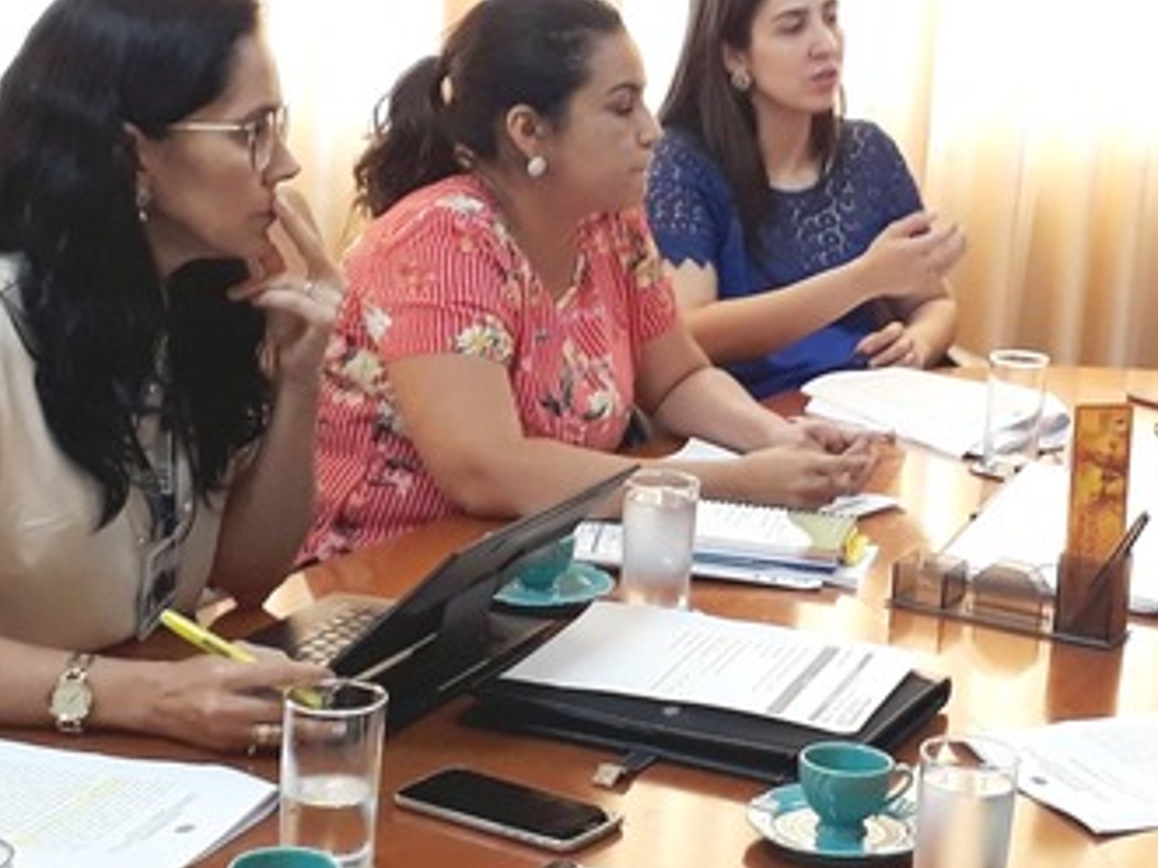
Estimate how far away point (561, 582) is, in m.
2.41
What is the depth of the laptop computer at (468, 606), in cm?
203.1
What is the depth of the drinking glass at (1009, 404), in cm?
321.3
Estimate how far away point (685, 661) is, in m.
2.17
